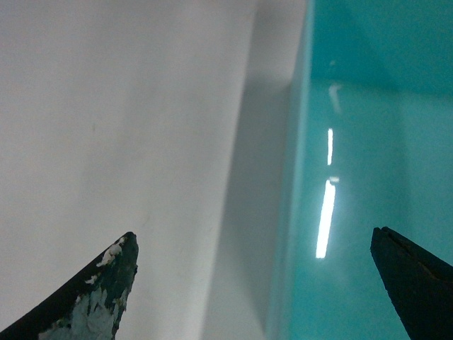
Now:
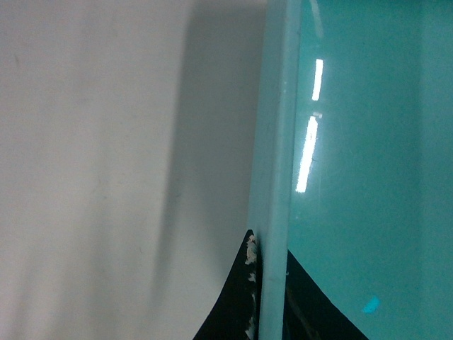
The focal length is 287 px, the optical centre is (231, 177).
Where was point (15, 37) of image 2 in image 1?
[84, 108]
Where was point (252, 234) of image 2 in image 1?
on the gripper
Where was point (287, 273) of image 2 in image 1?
on the gripper
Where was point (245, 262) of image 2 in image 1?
on the gripper
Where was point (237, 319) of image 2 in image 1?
on the gripper
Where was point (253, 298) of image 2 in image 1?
on the gripper
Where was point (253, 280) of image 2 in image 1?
on the gripper
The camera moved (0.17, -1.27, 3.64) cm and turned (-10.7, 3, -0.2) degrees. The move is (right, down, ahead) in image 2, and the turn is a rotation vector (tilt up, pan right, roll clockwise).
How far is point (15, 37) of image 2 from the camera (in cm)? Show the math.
Same point in image 1: (84, 108)
Lens distortion: small
Corrected for the turn = (84, 108) rotated by (10.7, -3, 0.2) degrees = (54, 44)
Shift in x = 54 - 15 = 39 px
Pixels from centre = 54 - 231 = -177 px
Depth = (focal length × move right - pixels from centre × move ahead) / shift = (287 × 0.17 - (-177) × 3.64) / 39 = (48.79 - (-644.28)) / 39 = 693.07 / 39 = 17.8 cm
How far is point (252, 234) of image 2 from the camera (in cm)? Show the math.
Same point in image 1: it moves with the camera, so can't triangulate
Depth by eye ≈ 8.7 cm
